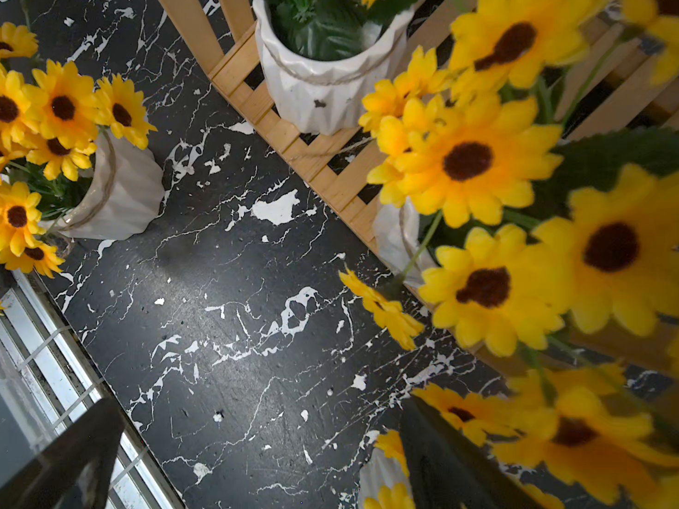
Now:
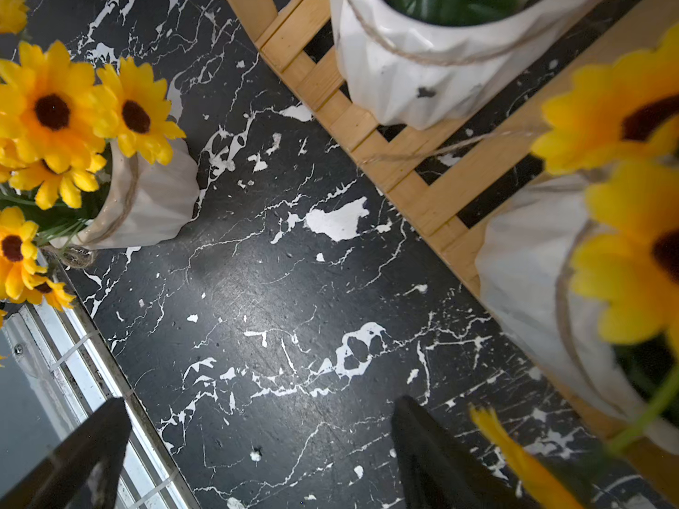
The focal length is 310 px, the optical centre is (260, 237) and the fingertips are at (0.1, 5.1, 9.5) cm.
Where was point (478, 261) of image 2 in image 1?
[373, 225]
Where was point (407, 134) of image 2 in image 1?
[320, 139]
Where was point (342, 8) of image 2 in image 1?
[263, 49]
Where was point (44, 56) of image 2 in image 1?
[61, 69]
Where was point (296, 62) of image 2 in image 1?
[239, 89]
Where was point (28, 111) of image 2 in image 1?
[48, 104]
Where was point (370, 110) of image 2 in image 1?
[293, 123]
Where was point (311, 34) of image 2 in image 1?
[249, 70]
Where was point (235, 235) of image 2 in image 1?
[195, 226]
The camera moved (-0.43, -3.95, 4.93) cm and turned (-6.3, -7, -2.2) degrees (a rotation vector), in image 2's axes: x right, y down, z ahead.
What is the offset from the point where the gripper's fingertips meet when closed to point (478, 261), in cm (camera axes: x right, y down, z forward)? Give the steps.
Same point in image 1: (373, 225)
Lens distortion: small
Without the rotation = (373, 225) rotated by (6.3, 7, 2.2) degrees = (421, 194)
Shift in y = 194 - 261 = -67 px
Pixels from centre = 194 - 237 = -43 px
Depth = (focal length * move down - pixels from centre * move ahead) / shift = (310 * (-3.95) - (-43) * 4.93) / (-67) = (-1224.5 - (-211.99)) / (-67) = -1012.51 / (-67) = 15.1 cm
Right of the camera = (x - centre x) * depth / focal length = (478 - 260) * 15.1 / 310 = 10.6 cm
Down from the camera = (y - centre y) * depth / focal length = (261 - 237) * 15.1 / 310 = 1.2 cm
Offset = (right, down, depth) - fingertips = (10.6, 1.2, 15.1) - (0.1, 5.1, 9.5) = (10.5, -3.9, 5.6) cm
If I closed now, would that point be between the fingertips? no
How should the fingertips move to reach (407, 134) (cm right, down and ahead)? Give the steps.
Same point in image 1: (320, 139)
Lens distortion: small
Without the rotation = (320, 139) rotated by (6.3, 7, 2.2) degrees = (369, 99)
Shift in x = 369 - 407 = -38 px
Pixels from centre = 369 - 260 = 109 px
Depth = (focal length * move right - pixels from centre * move ahead) / shift = (310 * (-0.43) - 109 * 4.93) / (-38) = (-133.3 - 537.37) / (-38) = -670.67 / (-38) = 17.6 cm
Right of the camera ≈ 8.4 cm
Down from the camera ≈ -5.5 cm
Offset = (right, down, depth) - fingertips = (8.4, -5.5, 17.6) - (0.1, 5.1, 9.5) = (8.3, -10.6, 8.1) cm
If I closed now, would that point be between the fingertips? no
